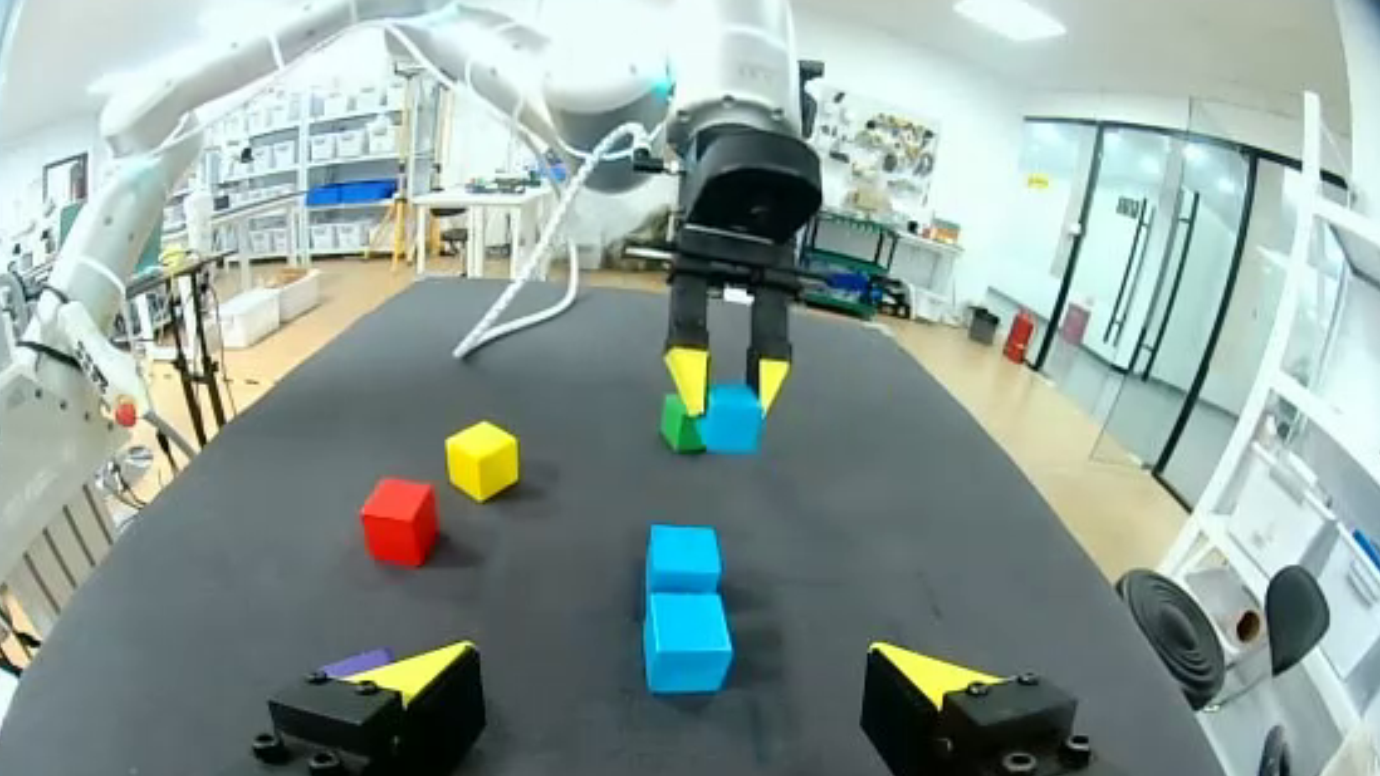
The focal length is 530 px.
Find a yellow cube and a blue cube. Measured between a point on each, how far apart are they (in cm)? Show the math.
Yellow cube: pixel (483, 453), depth ≈ 27.4 cm
Blue cube: pixel (684, 624), depth ≈ 20.0 cm
Offset across the image ≈ 12.9 cm
Depth offset = 27.4 - 20.0 = 7.4 cm
Straight-line distance = √(offset across the image² + depth offset²) = √(12.9² + 7.4²) = 14.9 cm
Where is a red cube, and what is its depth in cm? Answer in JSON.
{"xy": [400, 511], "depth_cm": 22.3}
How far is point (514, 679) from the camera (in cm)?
19.6
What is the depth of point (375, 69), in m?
2.889
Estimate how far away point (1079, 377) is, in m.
3.346
